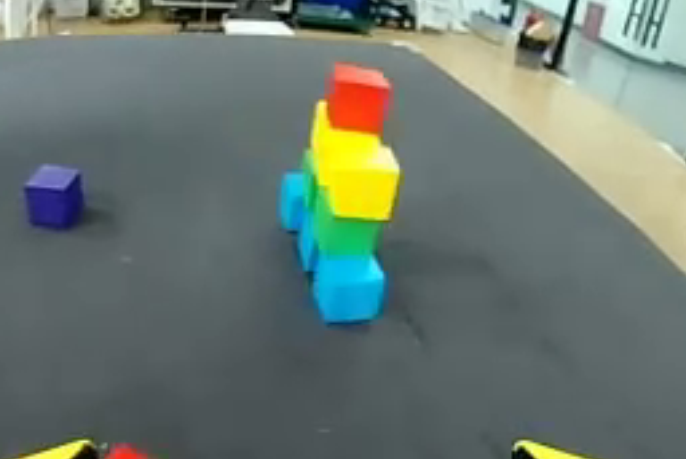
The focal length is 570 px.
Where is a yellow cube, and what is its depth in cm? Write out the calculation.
Position in the image: (357, 183)
Edge pixels: (326, 199), (399, 178)
Span in the image = √((399 - 326)² + (199 - 178)²) = 76 px
Actual span ≈ 3.9 cm
Distance = focal length · actual span / span in the image = 570 · 3.9 / 76 = 29.2 cm
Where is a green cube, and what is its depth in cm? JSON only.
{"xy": [341, 237], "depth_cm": 31.1}
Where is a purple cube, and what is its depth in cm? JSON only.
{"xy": [54, 189], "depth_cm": 33.3}
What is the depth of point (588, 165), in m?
2.656
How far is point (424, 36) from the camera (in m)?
4.268
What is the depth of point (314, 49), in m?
0.761
